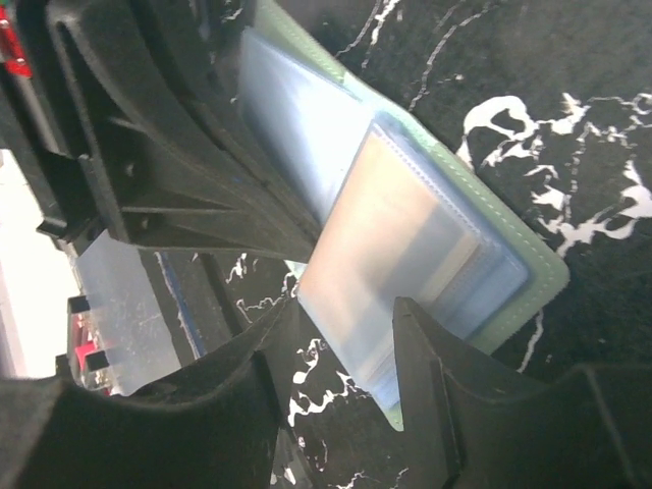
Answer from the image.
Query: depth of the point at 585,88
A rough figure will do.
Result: Somewhere near 11 cm.
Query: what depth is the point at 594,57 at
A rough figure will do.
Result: The depth is 10 cm.
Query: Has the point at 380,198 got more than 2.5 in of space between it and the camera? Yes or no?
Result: Yes
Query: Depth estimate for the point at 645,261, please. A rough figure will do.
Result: About 10 cm.
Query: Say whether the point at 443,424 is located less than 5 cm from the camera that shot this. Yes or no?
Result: No
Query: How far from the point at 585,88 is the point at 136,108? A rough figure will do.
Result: Somewhere around 13 cm.
